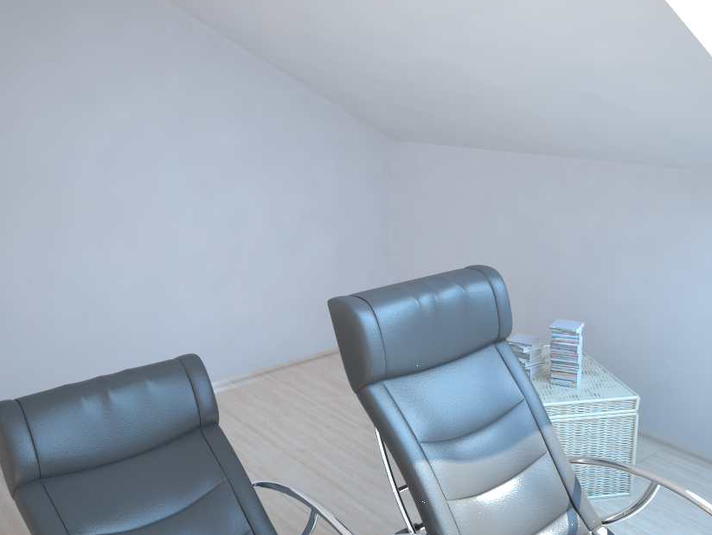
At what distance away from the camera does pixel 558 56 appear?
3089 millimetres

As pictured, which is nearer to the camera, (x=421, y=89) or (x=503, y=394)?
(x=503, y=394)

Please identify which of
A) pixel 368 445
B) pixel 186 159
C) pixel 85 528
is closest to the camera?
pixel 85 528

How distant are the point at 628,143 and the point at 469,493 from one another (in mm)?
2061

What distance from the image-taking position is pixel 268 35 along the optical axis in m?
4.24

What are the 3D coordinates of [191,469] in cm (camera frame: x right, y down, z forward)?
(-57, 70, 269)

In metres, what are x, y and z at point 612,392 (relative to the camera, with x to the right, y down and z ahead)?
(1.21, 0.59, 3.62)

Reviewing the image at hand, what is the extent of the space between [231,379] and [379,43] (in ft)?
8.13

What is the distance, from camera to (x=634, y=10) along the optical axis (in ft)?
8.25

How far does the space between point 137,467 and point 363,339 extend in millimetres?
902

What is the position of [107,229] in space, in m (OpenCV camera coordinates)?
(-1.41, -0.22, 4.39)

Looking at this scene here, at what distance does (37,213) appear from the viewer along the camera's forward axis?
4.14 m

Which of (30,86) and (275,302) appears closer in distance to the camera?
(30,86)

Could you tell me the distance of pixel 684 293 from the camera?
394 cm

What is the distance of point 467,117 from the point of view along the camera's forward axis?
4.34 metres

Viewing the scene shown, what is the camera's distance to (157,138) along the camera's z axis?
4.46 meters

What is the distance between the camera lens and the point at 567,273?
14.8ft

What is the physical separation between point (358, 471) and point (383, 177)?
235 cm

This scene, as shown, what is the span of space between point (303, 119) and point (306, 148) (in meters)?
0.19

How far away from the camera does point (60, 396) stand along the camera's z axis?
2.62 m

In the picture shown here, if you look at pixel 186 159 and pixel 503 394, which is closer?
pixel 503 394

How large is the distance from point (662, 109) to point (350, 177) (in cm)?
256

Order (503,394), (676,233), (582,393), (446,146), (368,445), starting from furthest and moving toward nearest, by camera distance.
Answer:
(446,146) > (368,445) > (676,233) > (582,393) > (503,394)
